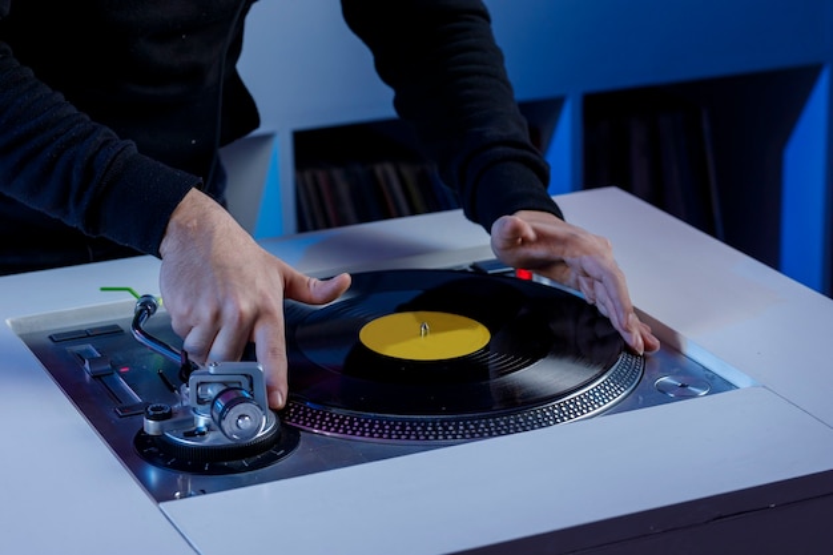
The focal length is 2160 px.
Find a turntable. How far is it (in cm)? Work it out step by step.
Position in the image: (351, 375)
Edges: (69, 397), (735, 386)
Size in the image = √((735 − 69)² + (397 − 386)²) = 666 px
Real size ≈ 48.2 cm
Distance = focal length × real size / size in the image = 2160 × 48.2 / 666 = 156.3 cm
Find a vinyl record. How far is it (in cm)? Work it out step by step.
Position in the image: (458, 385)
Edges: (290, 361), (639, 358)
Size in the image = √((639 − 290)² + (361 − 358)²) = 349 px
Real size ≈ 25.7 cm
Distance = focal length × real size / size in the image = 2160 × 25.7 / 349 = 159.1 cm
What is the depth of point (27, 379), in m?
1.59
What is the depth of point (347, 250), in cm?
189.7
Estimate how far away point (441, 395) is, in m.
1.52
